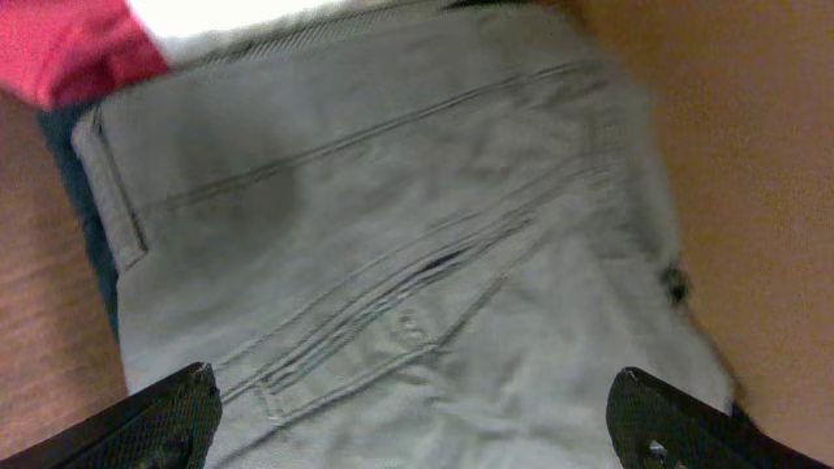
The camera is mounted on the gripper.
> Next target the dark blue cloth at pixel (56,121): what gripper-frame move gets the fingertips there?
It's 11.2 cm left, 4.8 cm up and 6.1 cm forward.
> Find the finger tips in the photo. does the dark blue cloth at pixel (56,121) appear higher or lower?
The dark blue cloth at pixel (56,121) is higher in the photo.
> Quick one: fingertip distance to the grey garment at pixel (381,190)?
Roughly 8.2 cm.
